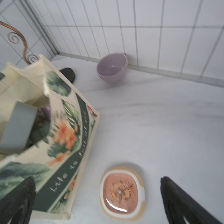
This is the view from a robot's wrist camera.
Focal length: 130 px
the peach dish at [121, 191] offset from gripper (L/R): Right: 0.051 m
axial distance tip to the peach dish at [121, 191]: 0.118 m
